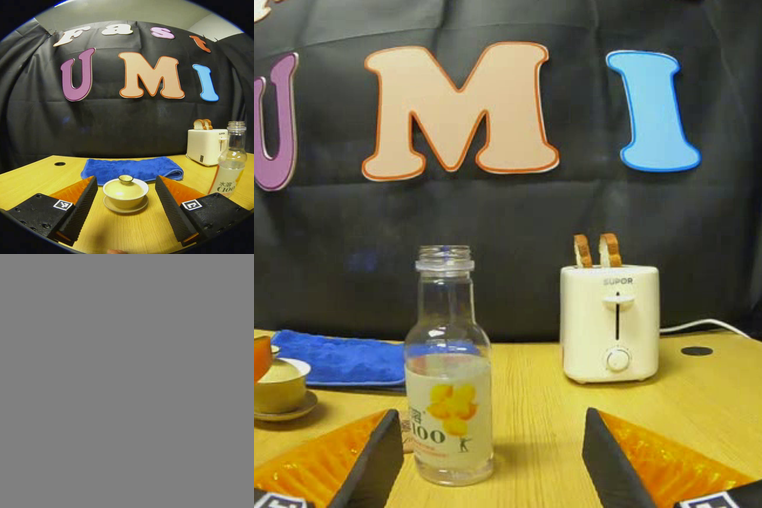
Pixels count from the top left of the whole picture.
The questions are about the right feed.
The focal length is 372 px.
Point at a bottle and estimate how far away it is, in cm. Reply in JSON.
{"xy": [449, 387], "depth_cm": 22.4}
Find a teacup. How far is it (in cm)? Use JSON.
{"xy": [280, 389], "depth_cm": 29.5}
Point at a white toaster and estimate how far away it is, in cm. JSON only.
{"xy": [610, 323], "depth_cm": 43.5}
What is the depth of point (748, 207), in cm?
63.6
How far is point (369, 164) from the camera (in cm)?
68.8
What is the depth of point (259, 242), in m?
0.67
